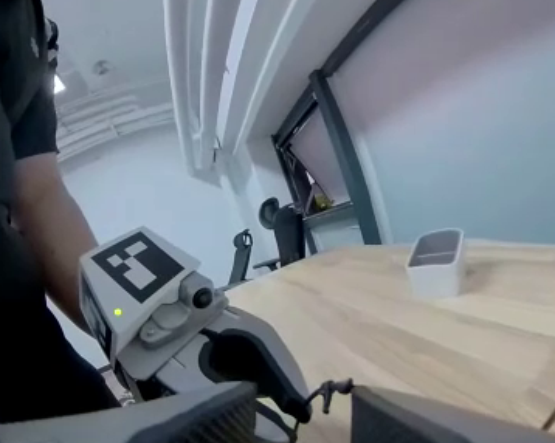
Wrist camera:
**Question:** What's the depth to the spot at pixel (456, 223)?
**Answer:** 0.921m

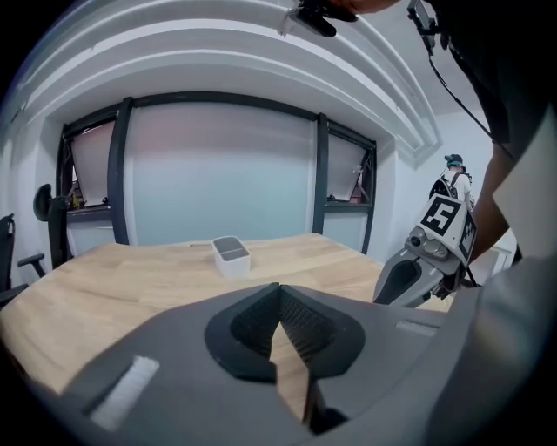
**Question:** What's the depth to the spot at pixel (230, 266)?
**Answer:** 0.347m

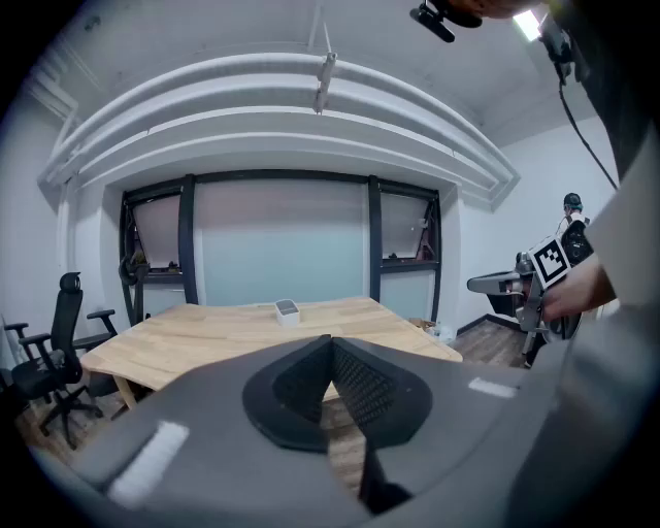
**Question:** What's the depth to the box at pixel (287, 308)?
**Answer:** 0.754m

